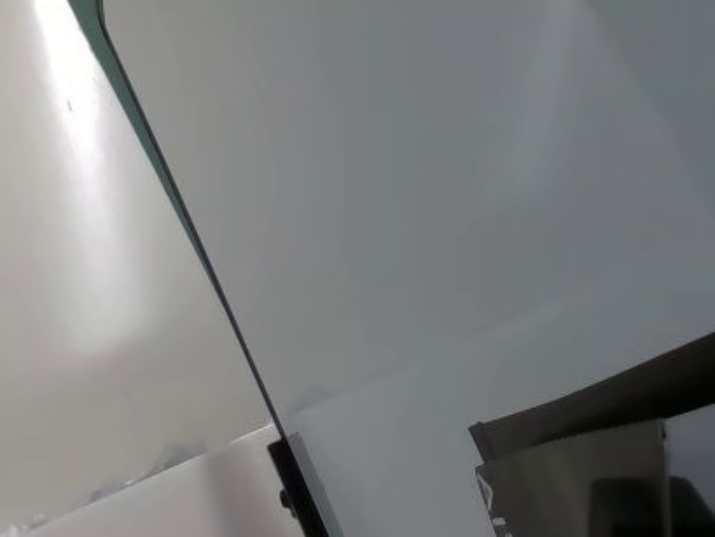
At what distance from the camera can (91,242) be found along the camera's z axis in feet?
4.321

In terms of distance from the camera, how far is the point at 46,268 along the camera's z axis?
129.6cm

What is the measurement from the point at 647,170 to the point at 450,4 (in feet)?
0.293

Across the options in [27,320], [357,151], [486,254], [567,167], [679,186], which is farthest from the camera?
[27,320]

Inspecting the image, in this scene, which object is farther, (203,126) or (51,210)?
(51,210)

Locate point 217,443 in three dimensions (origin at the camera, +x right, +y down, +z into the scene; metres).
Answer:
(-0.162, 0.203, 1.219)

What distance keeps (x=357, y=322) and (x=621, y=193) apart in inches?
10.95

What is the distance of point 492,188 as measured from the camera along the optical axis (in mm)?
323

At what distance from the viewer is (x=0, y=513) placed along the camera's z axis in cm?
115.9

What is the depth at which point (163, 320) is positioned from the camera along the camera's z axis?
127.9 centimetres

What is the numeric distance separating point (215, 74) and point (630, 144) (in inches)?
15.45

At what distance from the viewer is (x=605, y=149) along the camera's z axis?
0.254 m

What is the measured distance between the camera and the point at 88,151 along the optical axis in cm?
137.3

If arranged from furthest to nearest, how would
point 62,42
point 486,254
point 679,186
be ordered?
point 62,42 > point 486,254 > point 679,186

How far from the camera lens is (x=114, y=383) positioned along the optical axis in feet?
4.059

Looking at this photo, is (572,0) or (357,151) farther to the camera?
(357,151)

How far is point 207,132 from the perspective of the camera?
688 millimetres

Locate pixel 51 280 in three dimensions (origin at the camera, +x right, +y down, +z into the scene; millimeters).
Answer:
(-369, 15, 1289)

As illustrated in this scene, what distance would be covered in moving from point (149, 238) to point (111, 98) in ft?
0.700

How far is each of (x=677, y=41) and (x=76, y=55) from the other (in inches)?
51.82

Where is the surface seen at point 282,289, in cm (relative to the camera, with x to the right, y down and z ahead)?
(-4.7, 1.3, 65.6)

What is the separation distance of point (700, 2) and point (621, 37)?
0.028 m

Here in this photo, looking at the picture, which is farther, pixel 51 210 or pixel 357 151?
pixel 51 210
